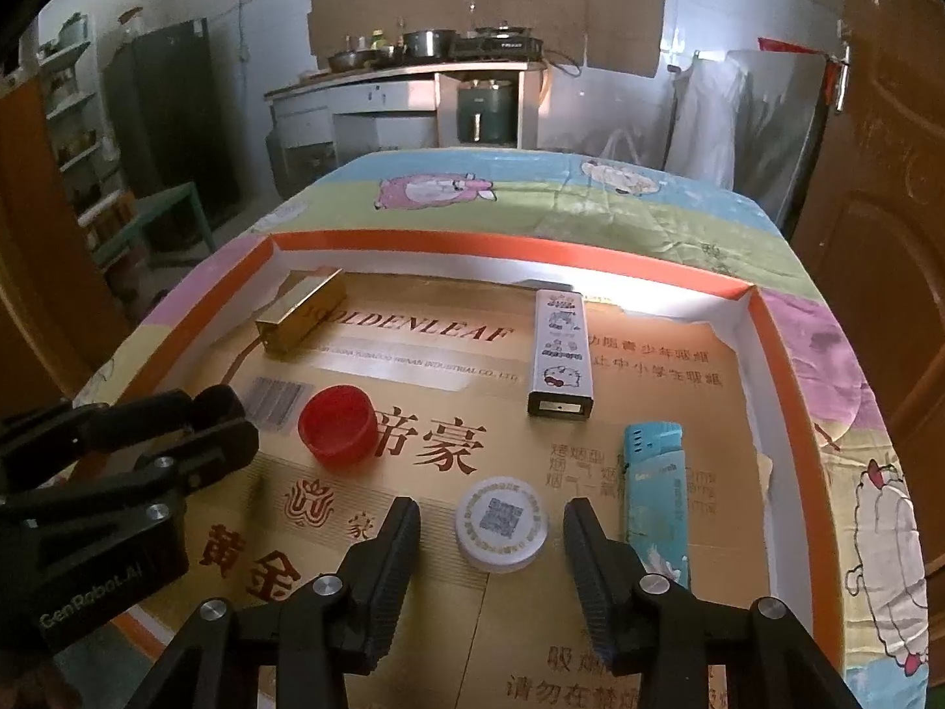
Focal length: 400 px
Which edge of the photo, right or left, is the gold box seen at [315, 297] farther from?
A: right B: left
A

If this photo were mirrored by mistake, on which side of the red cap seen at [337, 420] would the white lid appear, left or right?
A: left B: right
A

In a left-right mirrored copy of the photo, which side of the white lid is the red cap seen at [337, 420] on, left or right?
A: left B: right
B

